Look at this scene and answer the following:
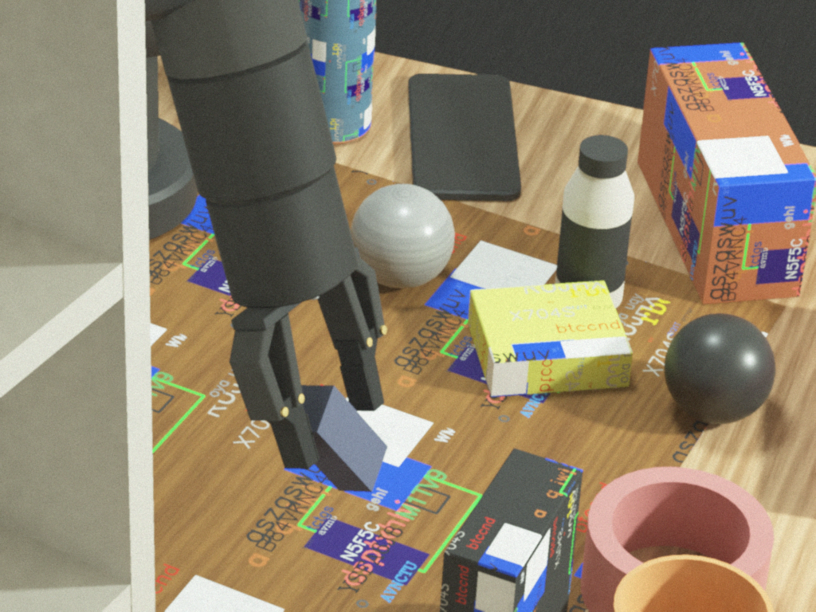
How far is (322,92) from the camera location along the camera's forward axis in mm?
1785

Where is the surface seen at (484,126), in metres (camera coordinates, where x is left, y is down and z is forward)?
(-0.054, -0.125, 1.826)

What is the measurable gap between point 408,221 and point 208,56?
42.8cm

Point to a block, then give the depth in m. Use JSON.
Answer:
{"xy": [343, 440], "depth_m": 1.318}

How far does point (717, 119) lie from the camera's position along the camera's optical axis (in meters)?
1.689

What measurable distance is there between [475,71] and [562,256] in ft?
4.673

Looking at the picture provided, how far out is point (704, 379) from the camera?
1.546m

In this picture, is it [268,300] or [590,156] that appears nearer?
[268,300]

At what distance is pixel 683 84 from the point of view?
172.2 centimetres

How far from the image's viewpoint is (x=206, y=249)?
5.603ft

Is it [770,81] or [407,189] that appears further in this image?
[770,81]

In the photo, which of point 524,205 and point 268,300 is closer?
point 268,300

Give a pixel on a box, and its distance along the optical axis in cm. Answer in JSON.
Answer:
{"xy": [726, 173], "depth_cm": 164.0}

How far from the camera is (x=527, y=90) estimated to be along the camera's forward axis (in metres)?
1.883

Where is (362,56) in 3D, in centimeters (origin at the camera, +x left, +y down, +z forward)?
(3.1, -16.9, 177.6)

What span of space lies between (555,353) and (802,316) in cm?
18.6

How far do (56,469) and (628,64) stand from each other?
6.587 feet

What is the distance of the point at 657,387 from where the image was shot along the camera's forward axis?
5.292 ft

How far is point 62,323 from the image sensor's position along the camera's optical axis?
1039 mm
